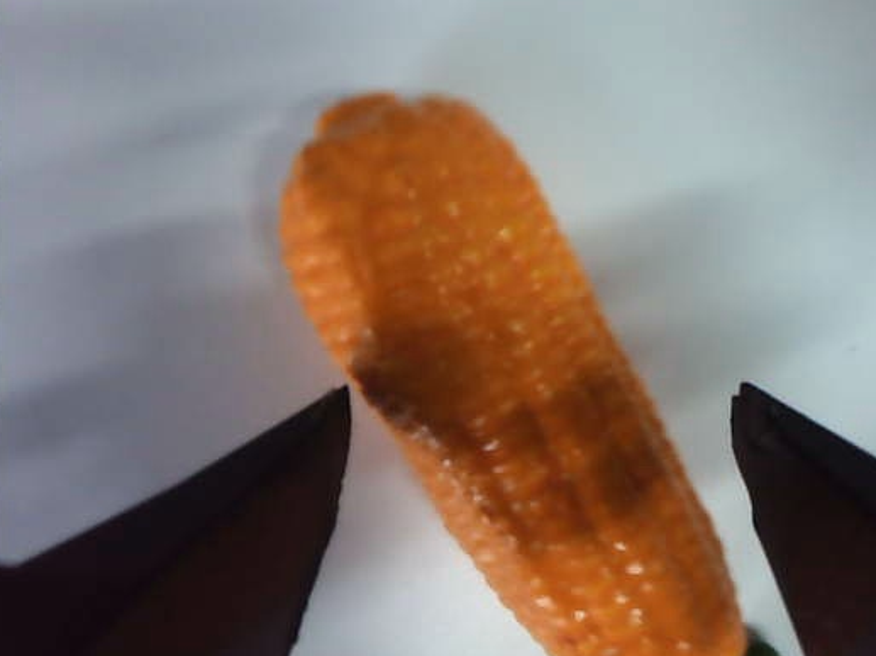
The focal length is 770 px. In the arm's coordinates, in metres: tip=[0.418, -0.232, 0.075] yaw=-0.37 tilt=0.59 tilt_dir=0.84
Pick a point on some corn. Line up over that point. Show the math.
Corn: at (498, 394)
Where the gripper would land: (541, 412)
Offset right in the image ≈ -0.008 m
Offset up in the image ≈ 0.003 m
Image right, in the arm's axes = (cos(yaw), sin(yaw)) = (cos(-0.37), sin(-0.37)) = (0.932, -0.362)
Image up, in the arm's axes = (-sin(yaw), cos(yaw)) = (0.362, 0.932)
Move = offset right × image right + offset up × image up = -0.008 × (0.932, -0.362) + 0.003 × (0.362, 0.932) = (-0.006, 0.006) m
Goal = tip + move = (0.418, -0.232) + (-0.006, 0.006) = (0.412, -0.226) m
Length of the move = √((-0.006)² + 0.006²) = 0.008 m
Lined up already (within 0.02 m)? 0.008 < 0.02, so yes
